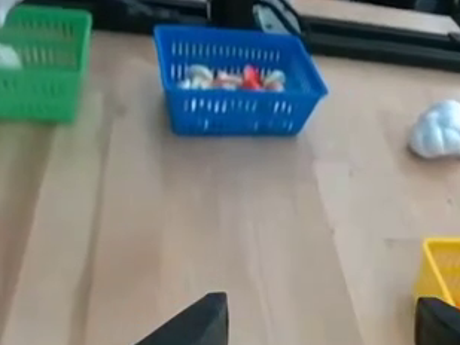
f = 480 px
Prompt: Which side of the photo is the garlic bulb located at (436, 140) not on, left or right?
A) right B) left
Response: B)

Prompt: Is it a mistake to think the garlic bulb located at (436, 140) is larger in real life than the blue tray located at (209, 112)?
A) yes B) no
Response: A)

